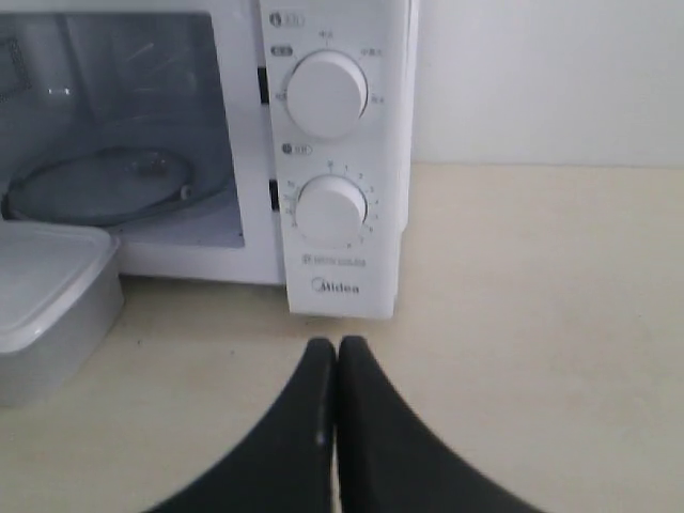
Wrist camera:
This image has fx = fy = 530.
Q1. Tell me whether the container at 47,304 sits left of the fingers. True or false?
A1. True.

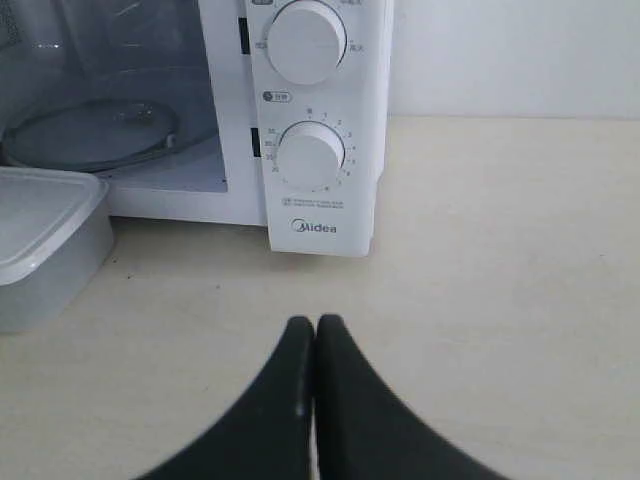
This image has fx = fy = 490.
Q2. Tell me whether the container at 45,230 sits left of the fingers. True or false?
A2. True.

